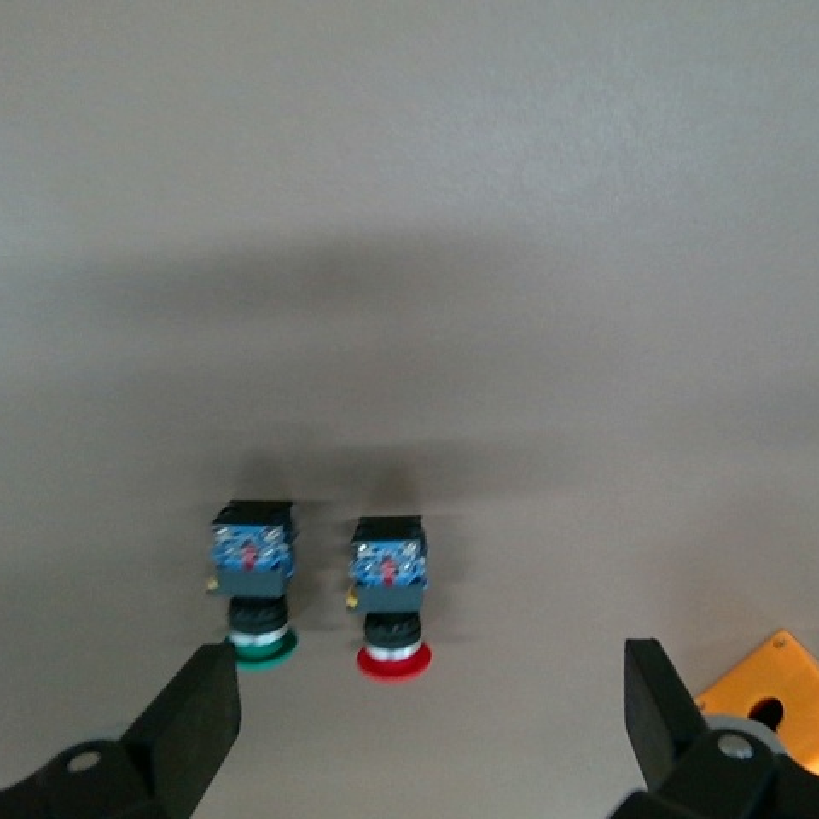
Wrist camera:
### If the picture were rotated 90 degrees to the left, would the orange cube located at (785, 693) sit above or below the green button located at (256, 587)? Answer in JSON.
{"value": "above"}

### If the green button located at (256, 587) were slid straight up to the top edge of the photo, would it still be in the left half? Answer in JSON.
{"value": "yes"}

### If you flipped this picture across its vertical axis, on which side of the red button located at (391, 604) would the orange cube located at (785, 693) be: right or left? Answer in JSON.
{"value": "left"}

